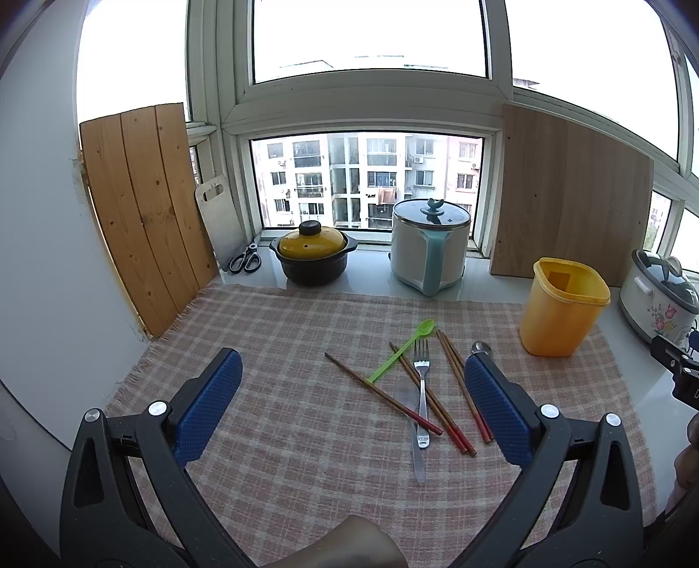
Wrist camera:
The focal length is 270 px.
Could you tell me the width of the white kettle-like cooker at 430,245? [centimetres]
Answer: 16.0 cm
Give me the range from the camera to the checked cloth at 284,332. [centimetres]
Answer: 46.4 cm
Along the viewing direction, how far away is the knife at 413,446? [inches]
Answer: 11.0 in
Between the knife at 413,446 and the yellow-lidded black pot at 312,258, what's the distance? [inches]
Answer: 15.3 in
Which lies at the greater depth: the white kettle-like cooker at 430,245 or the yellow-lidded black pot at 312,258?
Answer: The yellow-lidded black pot
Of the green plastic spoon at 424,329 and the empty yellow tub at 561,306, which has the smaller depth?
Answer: The empty yellow tub
